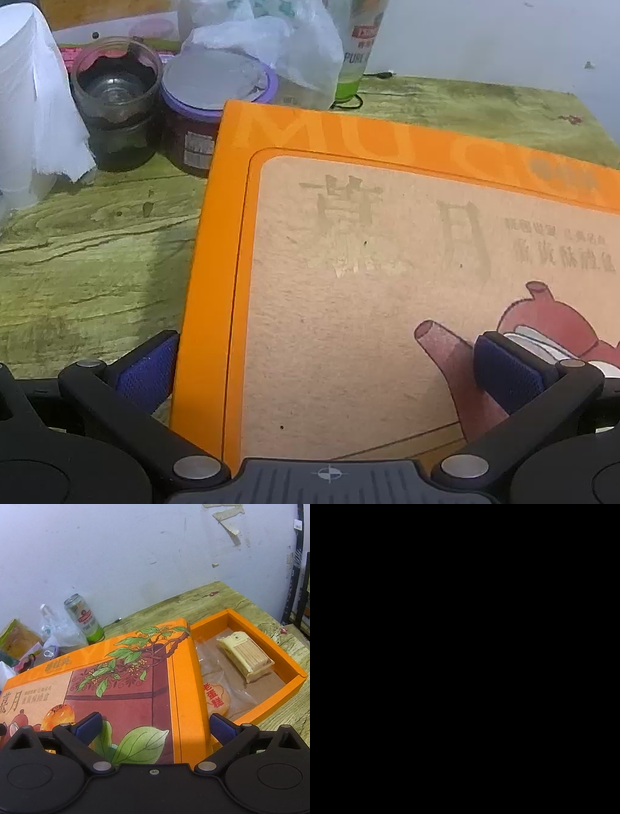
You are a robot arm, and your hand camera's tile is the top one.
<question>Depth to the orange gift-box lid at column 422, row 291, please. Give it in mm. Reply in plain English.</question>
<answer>About 150 mm.</answer>
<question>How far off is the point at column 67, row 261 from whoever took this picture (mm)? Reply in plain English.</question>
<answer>The camera is 315 mm from the point at column 67, row 261.</answer>
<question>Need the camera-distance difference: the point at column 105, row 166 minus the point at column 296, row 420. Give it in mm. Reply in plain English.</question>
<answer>It's 241 mm farther away.</answer>
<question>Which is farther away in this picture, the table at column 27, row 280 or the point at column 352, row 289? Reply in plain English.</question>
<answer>Farther: the table at column 27, row 280</answer>
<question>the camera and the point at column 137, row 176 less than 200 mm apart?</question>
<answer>No</answer>
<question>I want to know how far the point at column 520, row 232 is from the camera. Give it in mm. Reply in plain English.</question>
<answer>About 169 mm.</answer>
